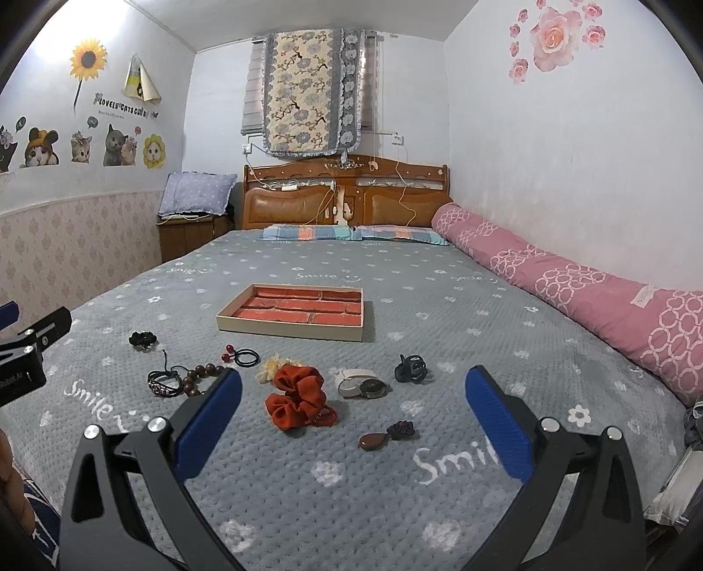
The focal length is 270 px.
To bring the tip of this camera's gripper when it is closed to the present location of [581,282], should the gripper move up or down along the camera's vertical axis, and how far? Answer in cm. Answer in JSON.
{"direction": "up", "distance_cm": 5.6}

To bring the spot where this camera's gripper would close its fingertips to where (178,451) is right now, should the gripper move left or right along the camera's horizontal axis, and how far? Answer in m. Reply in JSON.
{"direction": "left", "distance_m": 0.054}

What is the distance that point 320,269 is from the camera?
3.526 ft

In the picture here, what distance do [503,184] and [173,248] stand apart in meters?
2.492

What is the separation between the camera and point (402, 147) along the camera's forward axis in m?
2.106

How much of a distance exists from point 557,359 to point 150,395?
0.769 m

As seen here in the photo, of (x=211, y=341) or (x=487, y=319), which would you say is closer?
(x=211, y=341)

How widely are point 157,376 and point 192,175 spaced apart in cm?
218.9

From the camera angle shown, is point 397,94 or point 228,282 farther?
point 397,94

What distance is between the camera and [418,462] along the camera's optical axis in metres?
0.266

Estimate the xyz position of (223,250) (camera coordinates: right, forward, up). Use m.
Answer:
(-0.717, 1.384, 0.213)

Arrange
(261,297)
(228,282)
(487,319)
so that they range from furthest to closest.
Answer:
1. (228,282)
2. (261,297)
3. (487,319)

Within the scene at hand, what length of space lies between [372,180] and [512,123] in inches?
49.92

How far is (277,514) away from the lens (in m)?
0.192

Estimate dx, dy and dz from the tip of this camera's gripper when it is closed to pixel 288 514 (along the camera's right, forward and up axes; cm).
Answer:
(-6.4, 6.5, -18.8)

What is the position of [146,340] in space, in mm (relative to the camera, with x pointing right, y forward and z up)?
(-427, 436, -107)

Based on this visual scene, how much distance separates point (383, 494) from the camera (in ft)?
0.738

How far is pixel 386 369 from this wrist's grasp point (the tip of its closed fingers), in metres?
0.358

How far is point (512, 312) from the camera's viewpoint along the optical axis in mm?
693

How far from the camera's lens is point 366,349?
52.7 cm

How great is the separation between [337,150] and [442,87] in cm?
124.2

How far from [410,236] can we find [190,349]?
158.8 cm

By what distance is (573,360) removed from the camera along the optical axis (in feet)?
1.392

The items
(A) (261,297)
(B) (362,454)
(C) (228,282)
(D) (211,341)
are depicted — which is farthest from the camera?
(C) (228,282)

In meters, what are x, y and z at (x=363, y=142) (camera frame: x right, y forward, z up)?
(0.098, 2.077, 1.247)

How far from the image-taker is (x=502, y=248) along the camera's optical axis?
115.6 centimetres

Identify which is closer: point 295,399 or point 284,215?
point 295,399
